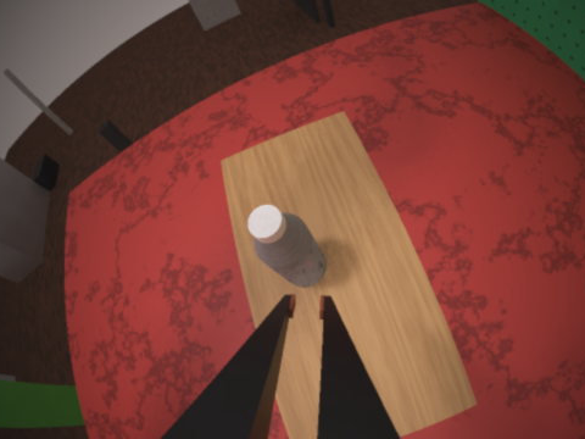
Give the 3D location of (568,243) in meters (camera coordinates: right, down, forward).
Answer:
(0.366, 0.032, 0.275)

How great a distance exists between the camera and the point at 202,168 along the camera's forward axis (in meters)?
0.491

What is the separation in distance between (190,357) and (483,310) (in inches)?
14.90

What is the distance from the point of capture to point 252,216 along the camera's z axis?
0.252 meters

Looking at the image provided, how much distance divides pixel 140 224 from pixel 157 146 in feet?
0.567

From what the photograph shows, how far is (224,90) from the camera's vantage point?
1.870ft

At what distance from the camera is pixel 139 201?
0.508m

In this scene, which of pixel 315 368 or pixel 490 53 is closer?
pixel 315 368

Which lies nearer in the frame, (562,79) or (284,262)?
(284,262)

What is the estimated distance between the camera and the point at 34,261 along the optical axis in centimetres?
187.6

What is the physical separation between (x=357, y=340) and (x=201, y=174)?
13.98 inches

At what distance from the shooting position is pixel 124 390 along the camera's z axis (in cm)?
36.6

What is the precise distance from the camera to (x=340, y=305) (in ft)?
1.112

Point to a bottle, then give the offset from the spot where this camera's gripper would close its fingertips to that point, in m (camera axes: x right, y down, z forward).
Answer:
(287, 245), offset (-0.012, -0.017, 0.114)

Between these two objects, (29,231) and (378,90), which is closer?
(378,90)

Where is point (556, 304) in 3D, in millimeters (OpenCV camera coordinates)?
(323, 107, 254)

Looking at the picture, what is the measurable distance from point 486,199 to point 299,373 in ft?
1.072

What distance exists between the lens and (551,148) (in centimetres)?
33.1
